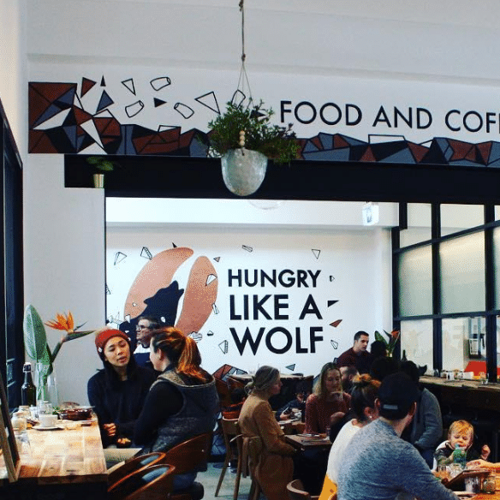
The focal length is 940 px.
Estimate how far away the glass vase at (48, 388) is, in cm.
544.1
